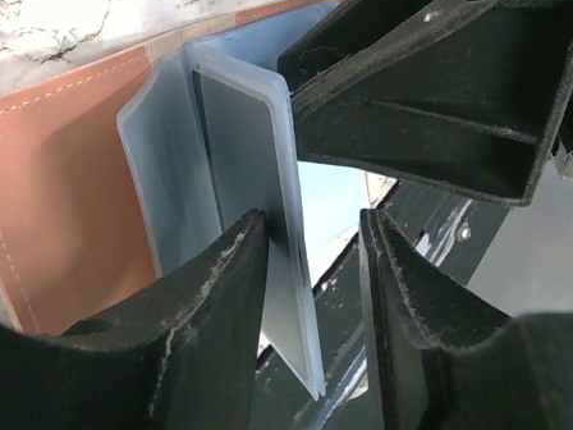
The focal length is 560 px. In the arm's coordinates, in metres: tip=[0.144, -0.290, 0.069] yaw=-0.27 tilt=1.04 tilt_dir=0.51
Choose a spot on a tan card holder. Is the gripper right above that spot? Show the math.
Tan card holder: at (31, 143)
Spot straight below the gripper: (218, 192)
Gap right in the picture ≈ -0.049 m
Gap up in the picture ≈ 0.022 m
Picture right, in the arm's axes = (cos(yaw), sin(yaw)) = (cos(-0.27), sin(-0.27)) = (0.964, -0.267)
Picture up, in the arm's axes = (-sin(yaw), cos(yaw)) = (0.267, 0.964)
Move = gap right · picture right + gap up · picture up = -0.049 · (0.964, -0.267) + 0.022 · (0.267, 0.964) = (-0.041, 0.034) m
Target = tip + move = (0.144, -0.290) + (-0.041, 0.034) = (0.103, -0.256) m
Length of the move = √((-0.041)² + 0.034²) = 0.053 m
Lined up (within 0.02 m)? 0.053 ≥ 0.02, so no
